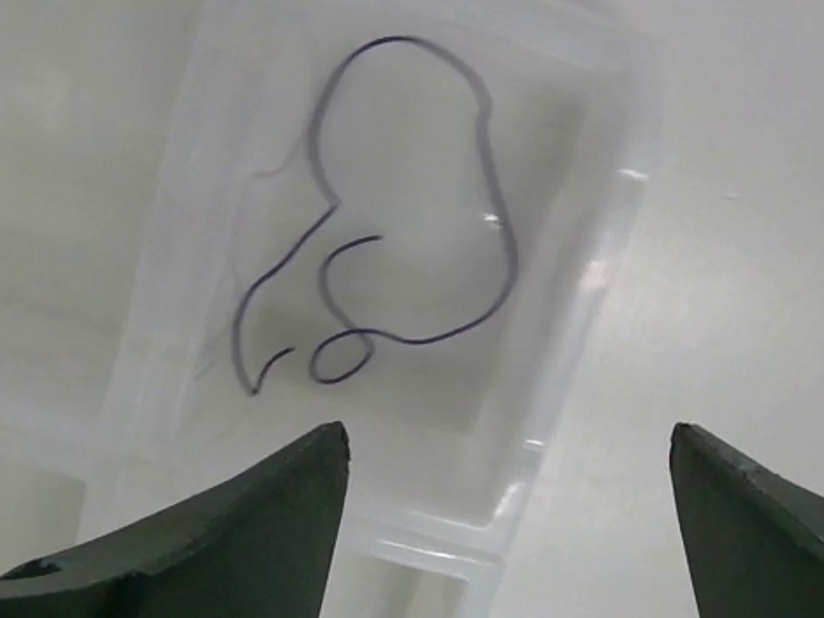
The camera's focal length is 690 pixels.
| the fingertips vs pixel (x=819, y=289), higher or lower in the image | lower |
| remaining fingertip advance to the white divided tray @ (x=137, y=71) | 15.1 cm |
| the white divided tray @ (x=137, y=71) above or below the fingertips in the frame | above |
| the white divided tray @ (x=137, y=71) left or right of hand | left |
